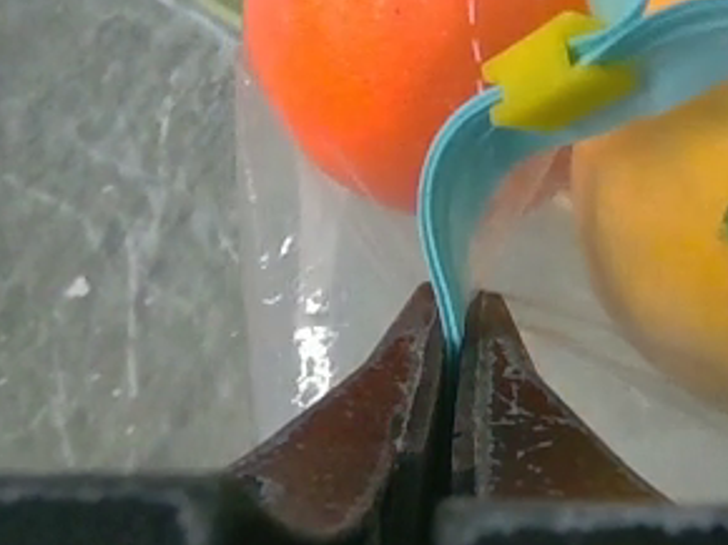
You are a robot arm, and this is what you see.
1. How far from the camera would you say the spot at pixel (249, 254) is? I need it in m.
0.485 metres
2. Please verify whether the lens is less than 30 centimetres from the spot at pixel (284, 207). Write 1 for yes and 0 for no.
0
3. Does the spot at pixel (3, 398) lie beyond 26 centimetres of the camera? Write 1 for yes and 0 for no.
1
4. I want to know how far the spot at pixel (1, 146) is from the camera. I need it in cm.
57.7 centimetres
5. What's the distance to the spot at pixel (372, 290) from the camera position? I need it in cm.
45.1 centimetres
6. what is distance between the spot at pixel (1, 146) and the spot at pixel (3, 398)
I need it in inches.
5.5 inches
